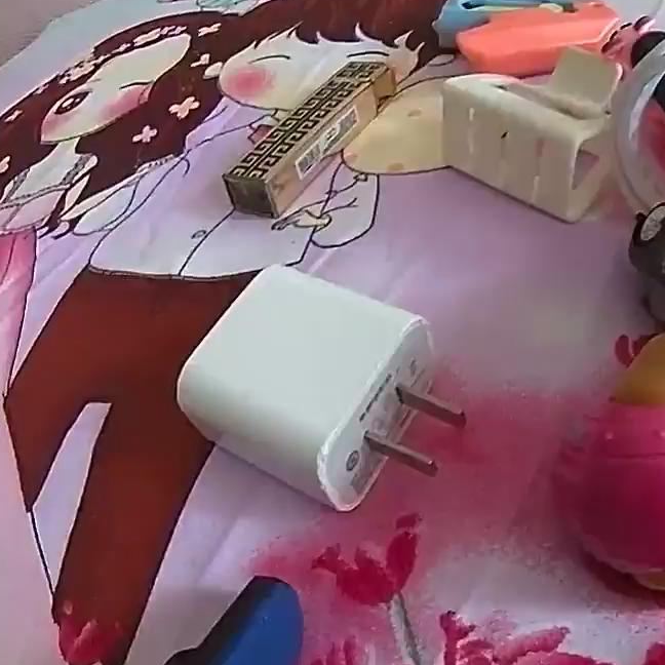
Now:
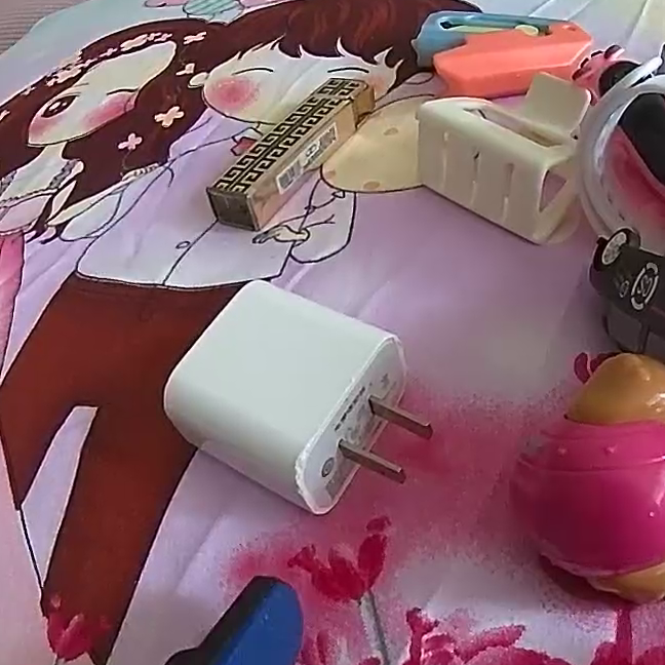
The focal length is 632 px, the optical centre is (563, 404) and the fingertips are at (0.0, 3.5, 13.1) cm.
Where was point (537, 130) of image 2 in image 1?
[567, 105]
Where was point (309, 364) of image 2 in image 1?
[330, 349]
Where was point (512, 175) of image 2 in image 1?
[542, 153]
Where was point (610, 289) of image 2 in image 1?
[651, 266]
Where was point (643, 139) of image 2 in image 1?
out of view
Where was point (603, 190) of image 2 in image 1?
[639, 164]
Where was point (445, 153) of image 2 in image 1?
[472, 132]
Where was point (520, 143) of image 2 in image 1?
[551, 117]
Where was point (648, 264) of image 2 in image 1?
out of view
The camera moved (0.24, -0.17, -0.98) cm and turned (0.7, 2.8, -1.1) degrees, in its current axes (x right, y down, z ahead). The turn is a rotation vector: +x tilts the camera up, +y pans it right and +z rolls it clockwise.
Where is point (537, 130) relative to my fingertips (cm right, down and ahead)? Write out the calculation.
Match in image 1: (567, 105)
Lens distortion: too large to triangulate
Depth ≈ 18.9 cm
Right of the camera ≈ -0.8 cm
Down from the camera ≈ -8.8 cm
From the fingertips = (right, down, depth) − fingertips = (-0.8, -8.8, 18.9) − (0.0, 3.5, 13.1) = (-0.8, -12.3, 5.8) cm
Between the fingers? no
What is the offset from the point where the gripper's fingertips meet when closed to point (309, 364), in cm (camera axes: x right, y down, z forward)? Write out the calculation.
Match in image 1: (330, 349)
Lens distortion: too large to triangulate
Depth ≈ 12.6 cm
Right of the camera ≈ -5.4 cm
Down from the camera ≈ -0.9 cm
From the fingertips = (right, down, depth) − fingertips = (-5.4, -0.9, 12.6) − (0.0, 3.5, 13.1) = (-5.4, -4.4, -0.5) cm
Between the fingers? no
